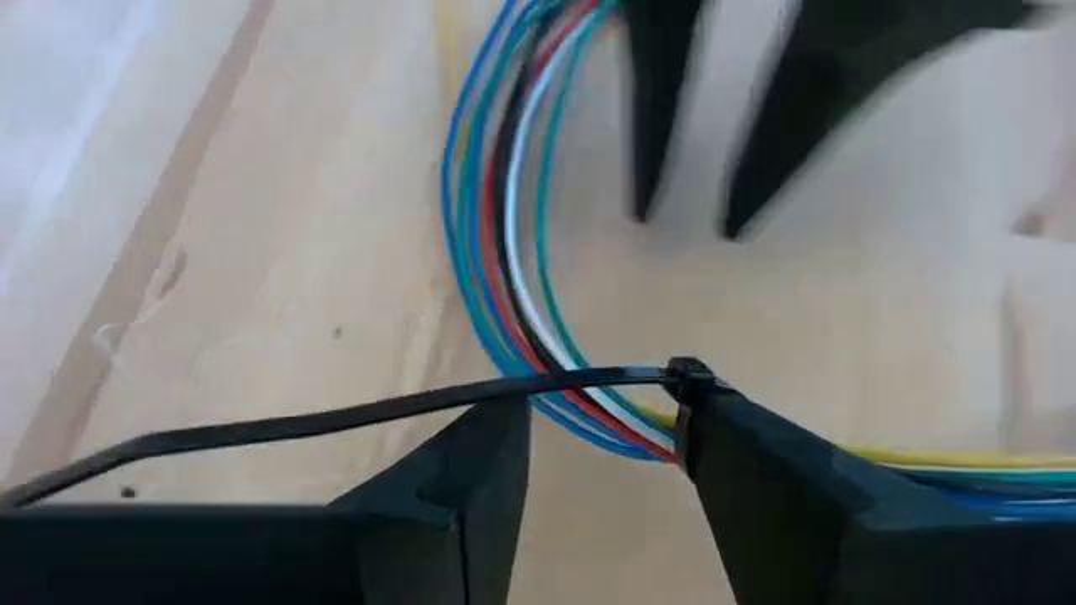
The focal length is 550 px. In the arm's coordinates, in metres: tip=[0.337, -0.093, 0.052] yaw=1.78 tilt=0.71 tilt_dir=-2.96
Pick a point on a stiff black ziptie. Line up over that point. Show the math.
Stiff black ziptie: pixel (76, 471)
Where the gripper would land: (580, 426)
Offset right in the picture ≈ -0.138 m
Offset up in the picture ≈ -0.011 m
Picture right, in the arm's axes = (cos(yaw), sin(yaw)) = (cos(1.78), sin(1.78)) = (-0.208, 0.978)
Picture up, in the arm's axes = (-sin(yaw), cos(yaw)) = (-0.978, -0.208)
Move = offset right * picture right + offset up * picture up = -0.138 * (-0.208, 0.978) + (-0.011) * (-0.978, -0.208) = (0.039, -0.133) m
Goal = tip + move = (0.337, -0.093) + (0.039, -0.133) = (0.376, -0.226) m
Distance to move = sqrt(0.039^2 + (-0.133)^2) = 0.139 m
Already lined up (within 0.02 m)? 0.139 >= 0.02, so no
